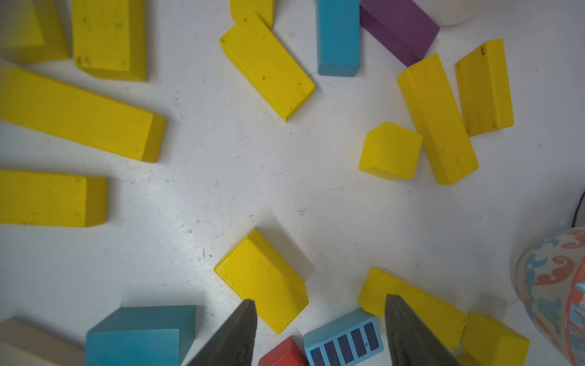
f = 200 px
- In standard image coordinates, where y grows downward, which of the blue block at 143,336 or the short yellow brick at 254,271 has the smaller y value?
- The short yellow brick
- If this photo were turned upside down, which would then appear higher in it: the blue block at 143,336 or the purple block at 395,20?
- The blue block
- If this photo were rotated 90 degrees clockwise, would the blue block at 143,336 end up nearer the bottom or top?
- Top
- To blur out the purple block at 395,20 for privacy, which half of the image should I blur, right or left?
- Right
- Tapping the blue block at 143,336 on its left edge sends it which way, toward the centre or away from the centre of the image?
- Toward the centre
